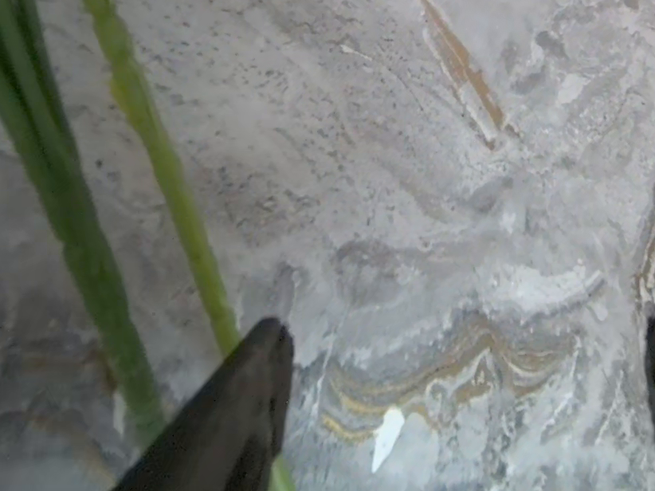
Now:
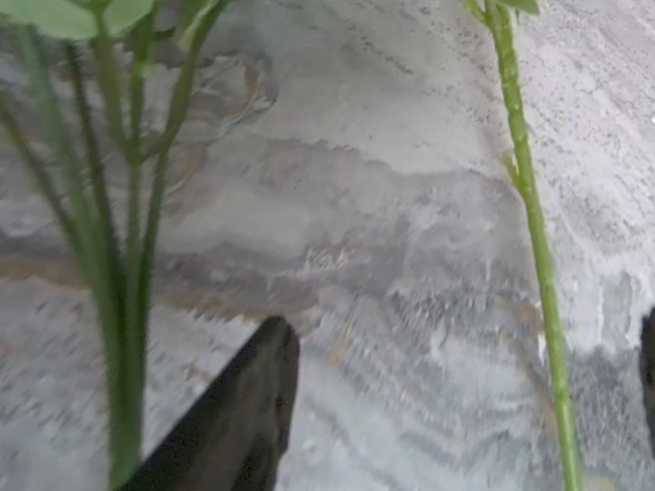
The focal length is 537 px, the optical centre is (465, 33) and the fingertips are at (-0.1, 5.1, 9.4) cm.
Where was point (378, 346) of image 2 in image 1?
out of view
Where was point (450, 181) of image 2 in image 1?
out of view
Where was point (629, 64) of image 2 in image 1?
out of view
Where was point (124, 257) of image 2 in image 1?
out of view
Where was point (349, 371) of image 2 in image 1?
out of view
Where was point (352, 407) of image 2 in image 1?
out of view
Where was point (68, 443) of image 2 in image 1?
out of view
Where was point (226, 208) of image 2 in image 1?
out of view
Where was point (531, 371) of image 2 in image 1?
[98, 452]
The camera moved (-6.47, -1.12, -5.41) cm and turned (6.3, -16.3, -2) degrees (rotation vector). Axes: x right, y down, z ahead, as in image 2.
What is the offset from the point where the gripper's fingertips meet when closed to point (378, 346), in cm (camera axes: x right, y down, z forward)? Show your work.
Same point in image 1: out of view, so can't triangulate
Depth by eye ≈ 15.4 cm
Right of the camera ≈ -2.5 cm
Down from the camera ≈ 8.4 cm
From the fingertips = (right, down, depth) - fingertips = (-2.5, 8.4, 15.4) - (-0.1, 5.1, 9.4) = (-2.4, 3.3, 6.0) cm
Between the fingers? no
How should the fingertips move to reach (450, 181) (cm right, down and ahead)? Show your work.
Same point in image 1: out of view, so can't triangulate
Depth by eye ≈ 17.5 cm
Right of the camera ≈ -0.5 cm
Down from the camera ≈ 4.5 cm
From the fingertips = (right, down, depth) - fingertips = (-0.5, 4.5, 17.5) - (-0.1, 5.1, 9.4) = (-0.4, -0.6, 8.1) cm
Between the fingers? no
